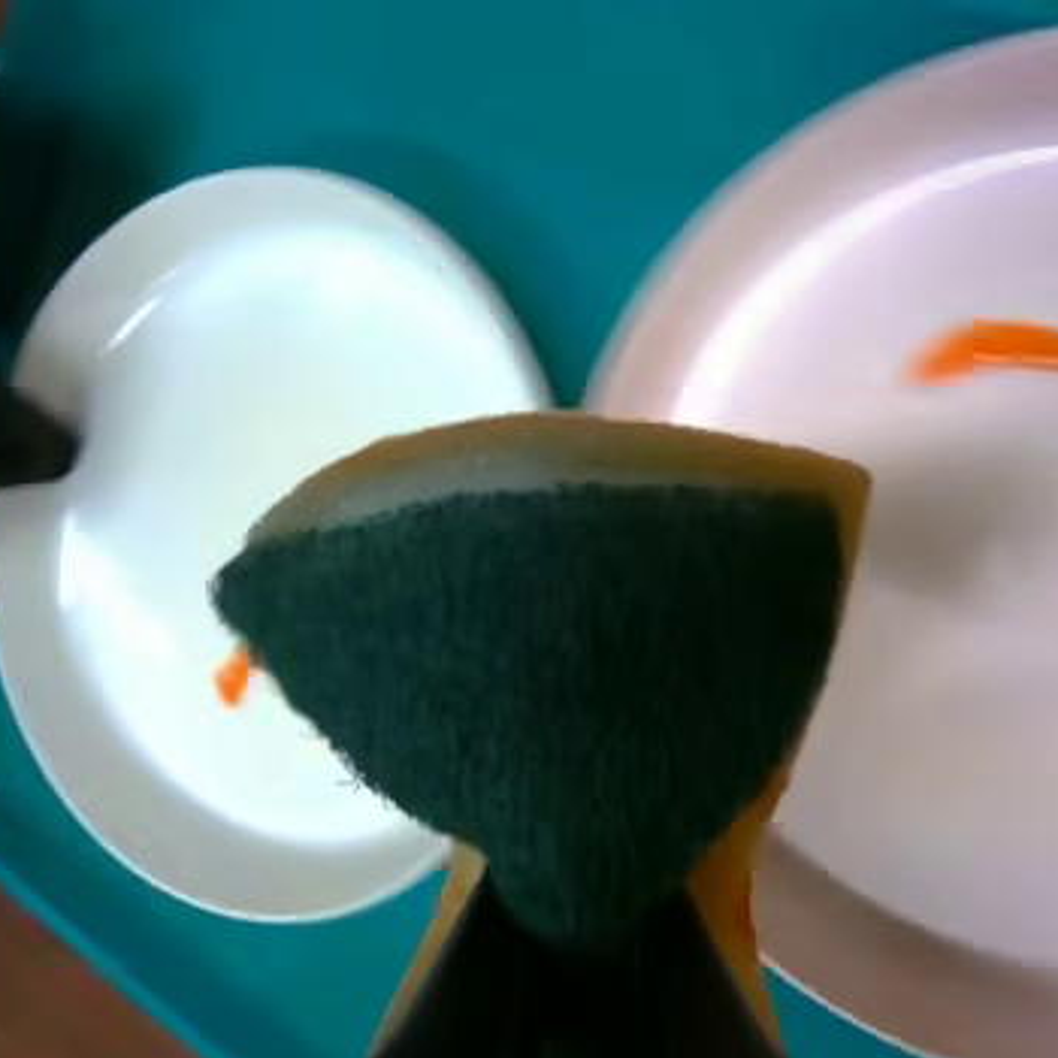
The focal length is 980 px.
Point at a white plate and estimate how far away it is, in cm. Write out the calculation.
Position in the image: (273, 327)
Edges: (166, 890), (324, 175)
Size in the image = sqrt((324 - 166)**2 + (890 - 175)**2) = 732 px
Actual size ~ 19.8 cm
Depth = focal length * actual size / size in the image = 980 * 19.8 / 732 = 26.5 cm
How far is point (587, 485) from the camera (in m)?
0.073
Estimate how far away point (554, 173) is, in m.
0.231
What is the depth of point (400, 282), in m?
0.244
